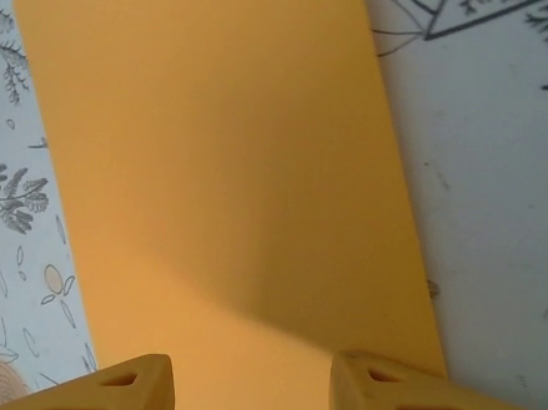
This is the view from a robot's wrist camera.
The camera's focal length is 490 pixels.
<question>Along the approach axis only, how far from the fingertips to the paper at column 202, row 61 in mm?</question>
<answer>31mm</answer>
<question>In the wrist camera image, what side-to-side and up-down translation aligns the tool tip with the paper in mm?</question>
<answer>left by 10mm; up by 53mm</answer>
